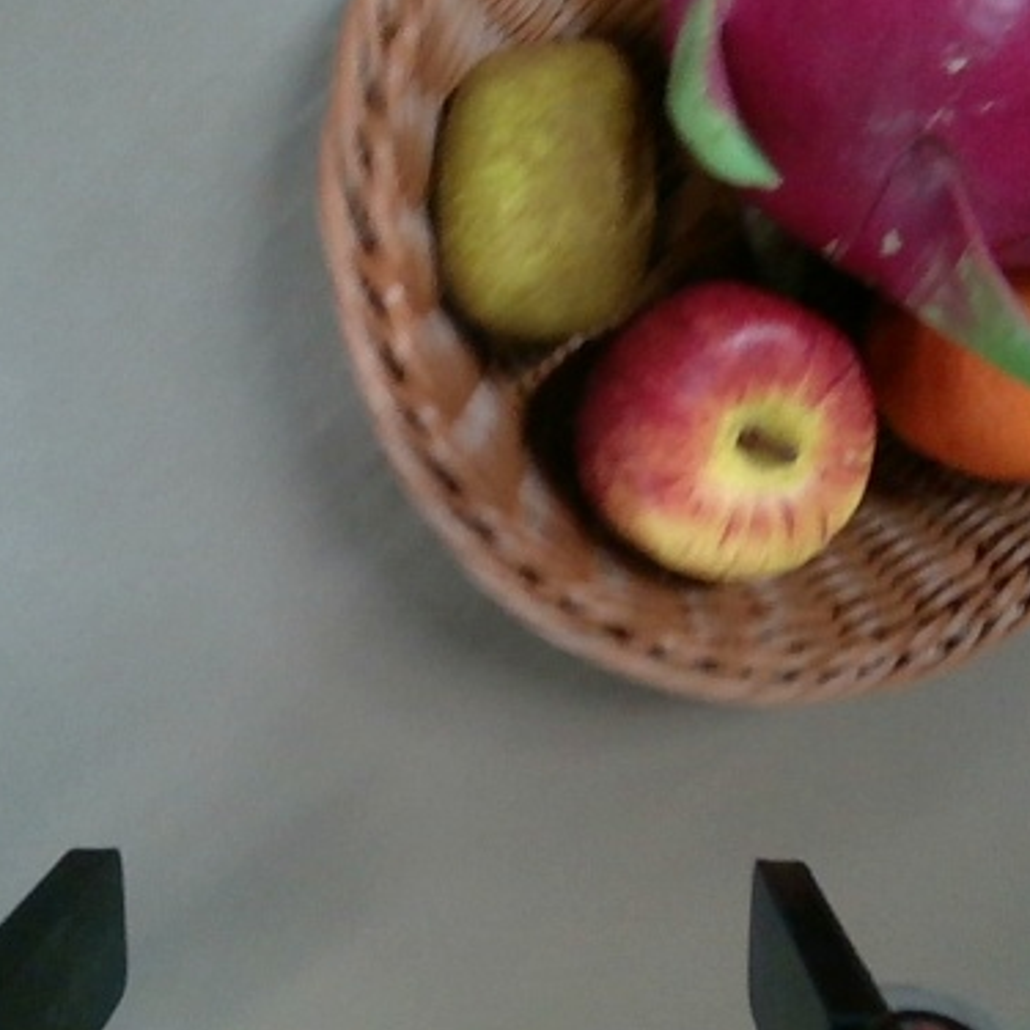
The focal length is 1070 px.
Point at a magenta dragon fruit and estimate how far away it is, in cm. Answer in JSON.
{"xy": [921, 31], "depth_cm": 20.2}
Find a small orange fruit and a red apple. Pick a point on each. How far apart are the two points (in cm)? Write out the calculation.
Small orange fruit: pixel (946, 402), depth ≈ 26.5 cm
Red apple: pixel (726, 416), depth ≈ 24.3 cm
Offset in the image plane ≈ 6.0 cm
Depth offset = 26.5 − 24.3 = 2.2 cm
Distance = √(offset in the image plane² + depth offset²) = √(6.0² + 2.2²) = 6.4 cm
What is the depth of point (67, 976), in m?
0.131
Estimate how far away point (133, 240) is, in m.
0.283
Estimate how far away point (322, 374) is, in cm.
29.9
